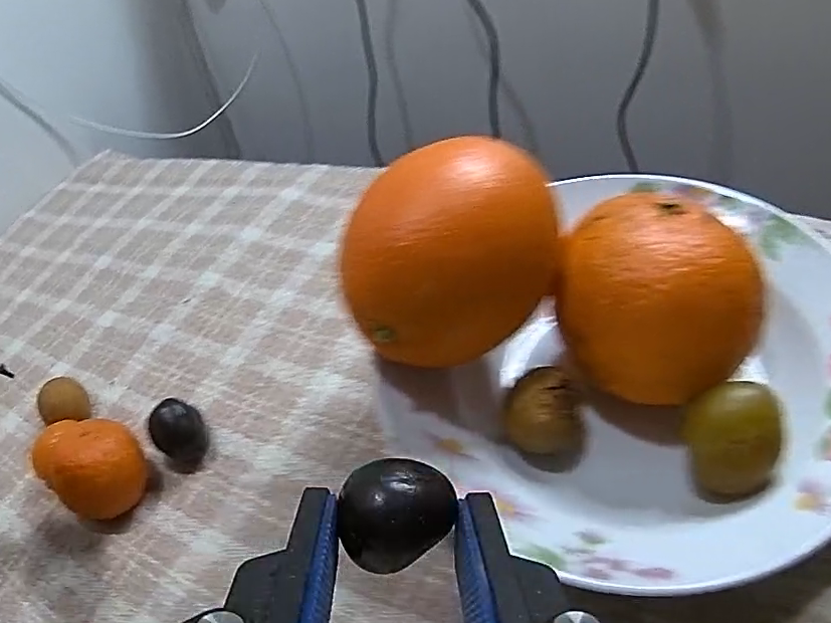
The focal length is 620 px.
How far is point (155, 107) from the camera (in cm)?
55.4
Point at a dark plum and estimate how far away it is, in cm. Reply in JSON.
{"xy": [393, 516], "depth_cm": 11.0}
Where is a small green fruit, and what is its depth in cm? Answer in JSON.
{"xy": [62, 402], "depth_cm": 24.5}
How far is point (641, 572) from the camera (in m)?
0.135
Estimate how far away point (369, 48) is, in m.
0.498
